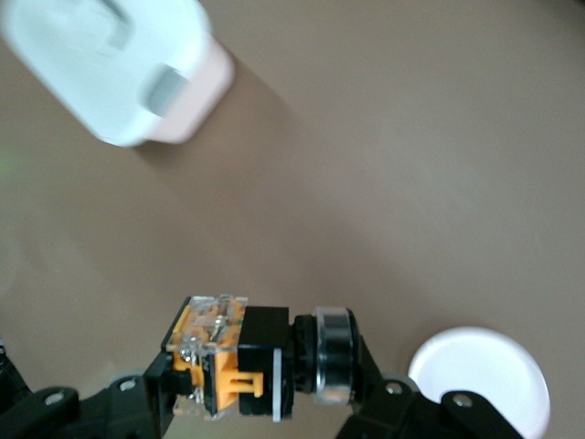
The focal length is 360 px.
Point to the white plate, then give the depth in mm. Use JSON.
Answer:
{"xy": [480, 379], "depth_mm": 520}

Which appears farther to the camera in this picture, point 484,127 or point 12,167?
point 12,167

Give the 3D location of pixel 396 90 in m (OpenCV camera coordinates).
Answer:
(0.158, -0.204, 0.549)

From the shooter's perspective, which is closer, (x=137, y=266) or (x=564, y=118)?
(x=564, y=118)

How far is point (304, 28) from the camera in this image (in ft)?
1.932

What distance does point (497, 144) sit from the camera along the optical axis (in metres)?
0.510

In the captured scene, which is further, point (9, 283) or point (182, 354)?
point (9, 283)

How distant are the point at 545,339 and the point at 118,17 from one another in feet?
2.535

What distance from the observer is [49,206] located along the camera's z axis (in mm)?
759

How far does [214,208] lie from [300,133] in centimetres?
20.5

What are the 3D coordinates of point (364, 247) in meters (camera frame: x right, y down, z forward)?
(0.111, 0.042, 0.568)

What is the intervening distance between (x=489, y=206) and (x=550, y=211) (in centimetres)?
7.8

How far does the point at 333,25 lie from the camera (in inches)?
22.65

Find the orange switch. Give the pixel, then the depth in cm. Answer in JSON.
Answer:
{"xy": [239, 351], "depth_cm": 11.2}

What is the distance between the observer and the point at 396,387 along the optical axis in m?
0.110

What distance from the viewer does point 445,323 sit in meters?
0.536

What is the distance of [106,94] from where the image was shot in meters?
0.527

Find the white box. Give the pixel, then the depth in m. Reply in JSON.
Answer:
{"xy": [114, 64], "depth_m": 0.521}

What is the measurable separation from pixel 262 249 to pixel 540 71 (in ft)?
1.622

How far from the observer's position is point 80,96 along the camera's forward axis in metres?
0.541
